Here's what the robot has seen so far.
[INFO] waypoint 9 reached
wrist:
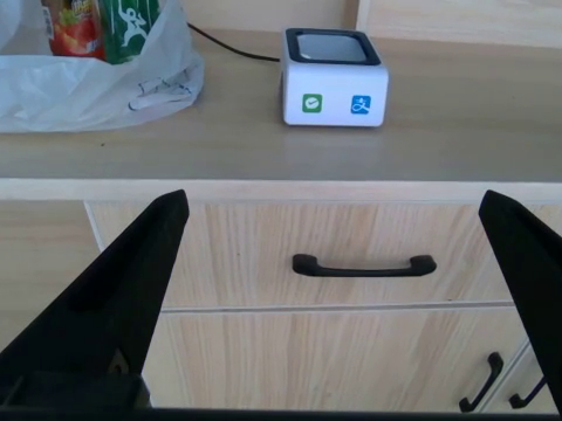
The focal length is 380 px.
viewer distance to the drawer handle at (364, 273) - 0.32 m
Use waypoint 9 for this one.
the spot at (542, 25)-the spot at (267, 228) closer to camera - the spot at (267, 228)
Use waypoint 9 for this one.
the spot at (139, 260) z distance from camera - 0.09 m
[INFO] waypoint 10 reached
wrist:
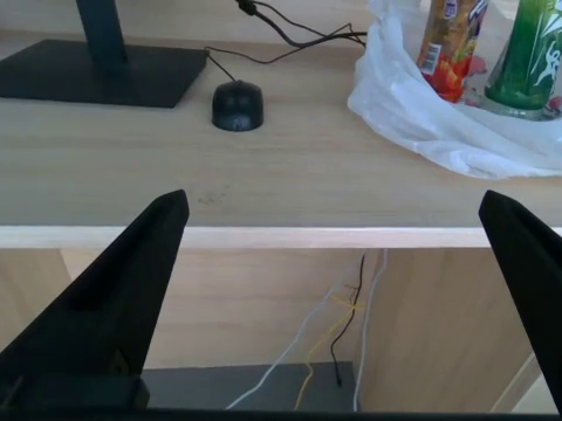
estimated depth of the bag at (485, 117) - 0.30 m
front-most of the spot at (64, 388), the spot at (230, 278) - the spot at (64, 388)
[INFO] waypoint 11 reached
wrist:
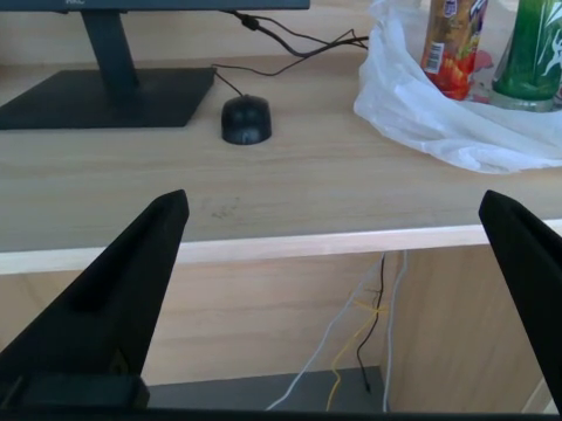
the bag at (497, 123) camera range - 0.29 m
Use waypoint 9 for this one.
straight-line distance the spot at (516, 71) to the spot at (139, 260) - 0.63 m
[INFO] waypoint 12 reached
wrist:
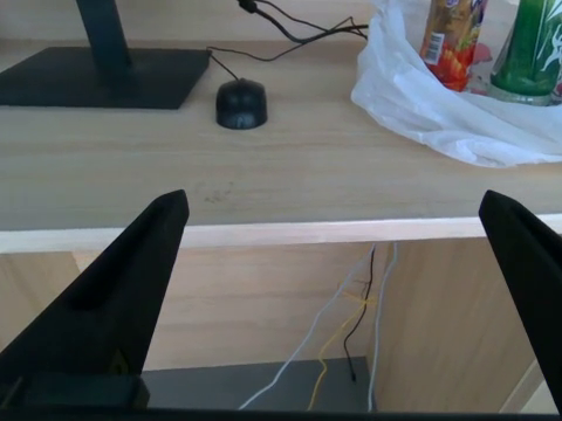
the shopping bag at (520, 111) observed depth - 0.26 m
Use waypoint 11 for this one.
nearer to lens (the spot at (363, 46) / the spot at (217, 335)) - the spot at (363, 46)
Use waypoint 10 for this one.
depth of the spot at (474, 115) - 0.30 m
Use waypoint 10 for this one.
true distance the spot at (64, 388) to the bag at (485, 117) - 0.32 m
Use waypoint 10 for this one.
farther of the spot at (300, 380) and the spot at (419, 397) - the spot at (300, 380)
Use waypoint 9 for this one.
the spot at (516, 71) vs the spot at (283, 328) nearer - the spot at (283, 328)
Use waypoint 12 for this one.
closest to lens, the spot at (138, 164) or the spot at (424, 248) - the spot at (138, 164)
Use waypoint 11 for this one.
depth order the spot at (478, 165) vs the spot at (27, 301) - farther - the spot at (27, 301)
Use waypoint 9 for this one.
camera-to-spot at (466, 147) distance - 0.34 m
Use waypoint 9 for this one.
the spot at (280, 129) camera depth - 0.35 m
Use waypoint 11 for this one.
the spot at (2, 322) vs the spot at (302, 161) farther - the spot at (2, 322)
